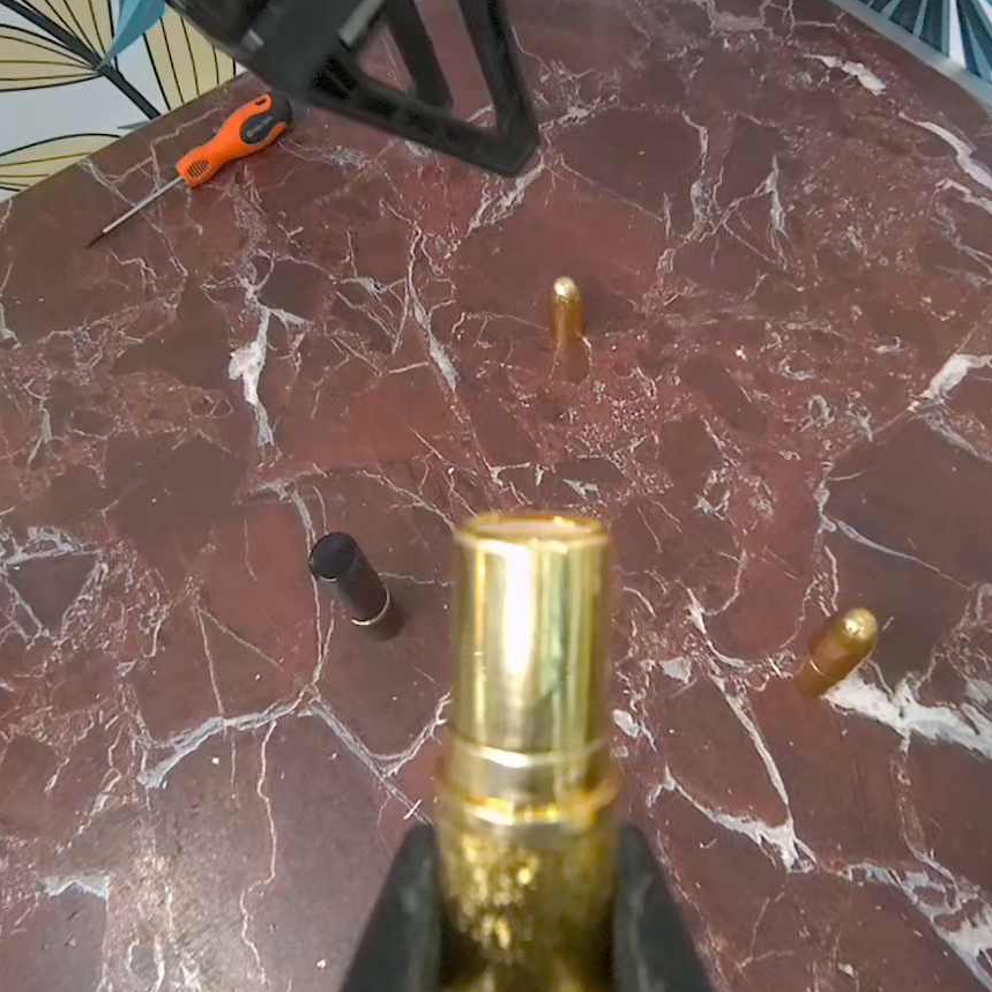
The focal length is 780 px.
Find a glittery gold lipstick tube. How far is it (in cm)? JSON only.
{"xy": [530, 785], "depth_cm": 7.4}
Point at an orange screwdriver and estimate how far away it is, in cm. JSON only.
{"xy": [253, 126], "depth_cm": 51.6}
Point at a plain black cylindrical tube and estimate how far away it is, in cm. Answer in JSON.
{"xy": [338, 559], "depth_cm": 29.9}
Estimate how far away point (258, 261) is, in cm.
48.3
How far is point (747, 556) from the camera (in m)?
0.366
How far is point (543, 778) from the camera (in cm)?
7.4
